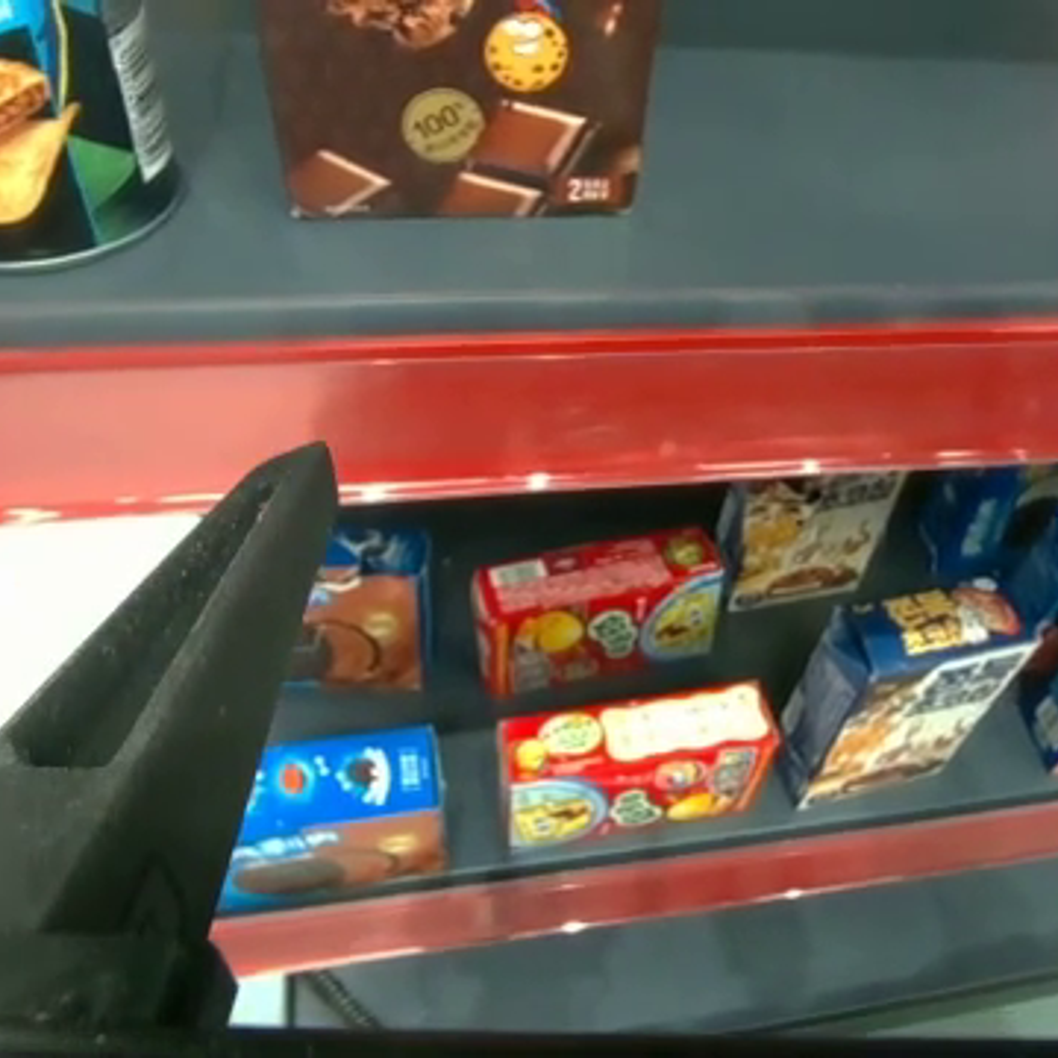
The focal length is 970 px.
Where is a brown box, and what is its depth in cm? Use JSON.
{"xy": [459, 104], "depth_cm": 22.4}
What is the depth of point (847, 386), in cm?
25.2
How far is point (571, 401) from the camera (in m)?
0.24
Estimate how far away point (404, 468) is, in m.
0.24
